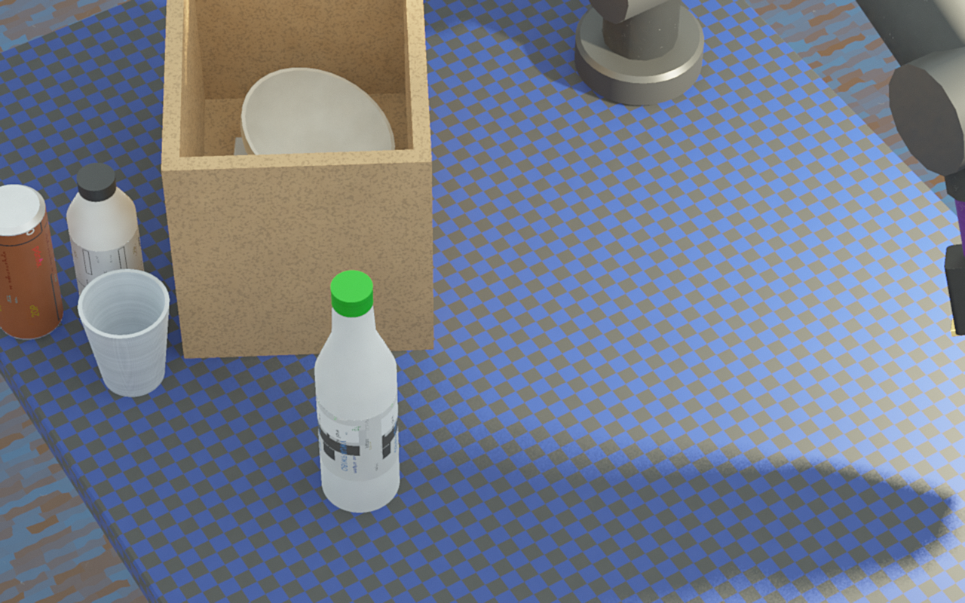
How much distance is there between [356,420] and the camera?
6.541 feet

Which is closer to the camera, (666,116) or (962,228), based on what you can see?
(962,228)

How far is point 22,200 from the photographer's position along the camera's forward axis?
210.7cm

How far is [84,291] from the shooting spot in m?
2.11

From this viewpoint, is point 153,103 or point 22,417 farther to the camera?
point 22,417

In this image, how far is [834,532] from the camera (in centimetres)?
207.2

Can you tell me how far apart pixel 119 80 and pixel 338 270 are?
38.3 centimetres

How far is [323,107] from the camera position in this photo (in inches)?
91.18

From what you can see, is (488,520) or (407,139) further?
(407,139)

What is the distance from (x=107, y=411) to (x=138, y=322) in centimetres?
7.6

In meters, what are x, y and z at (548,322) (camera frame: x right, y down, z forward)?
(0.053, 0.017, 2.205)

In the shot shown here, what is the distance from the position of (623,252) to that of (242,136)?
329 mm

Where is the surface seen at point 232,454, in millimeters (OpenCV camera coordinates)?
(-194, 119, 2116)

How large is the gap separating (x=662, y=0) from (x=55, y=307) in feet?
1.86

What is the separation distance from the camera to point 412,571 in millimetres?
2046

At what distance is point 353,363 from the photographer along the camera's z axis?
6.431 ft

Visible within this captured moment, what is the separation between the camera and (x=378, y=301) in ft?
7.01
